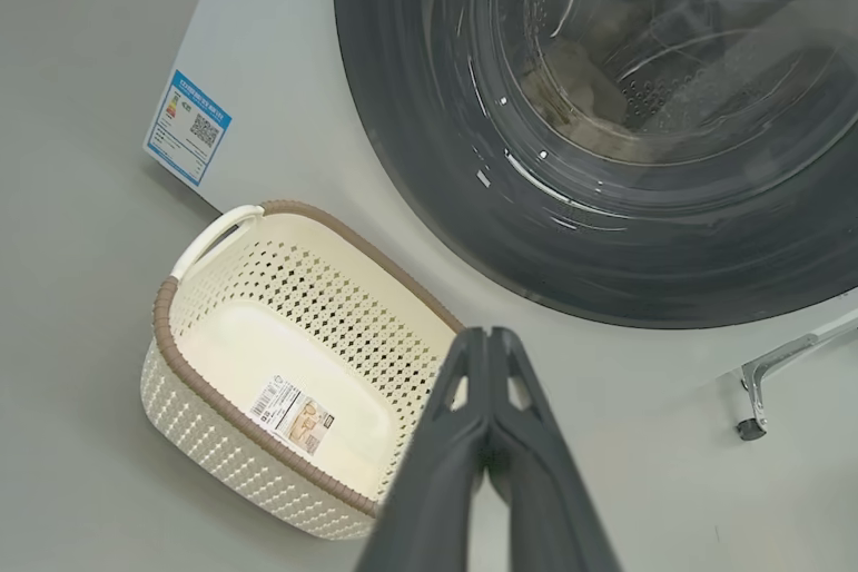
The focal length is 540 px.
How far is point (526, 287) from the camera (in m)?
0.496
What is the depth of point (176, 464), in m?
0.464
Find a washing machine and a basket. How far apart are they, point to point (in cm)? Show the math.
Washing machine: pixel (690, 107), depth ≈ 44.6 cm
Basket: pixel (304, 335), depth ≈ 60.1 cm
Offset in the image plane ≈ 42.5 cm
Depth offset = 60.1 − 44.6 = 15.5 cm
Straight-line distance = √(offset in the image plane² + depth offset²) = √(42.5² + 15.5²) = 45.2 cm
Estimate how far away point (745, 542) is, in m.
1.004
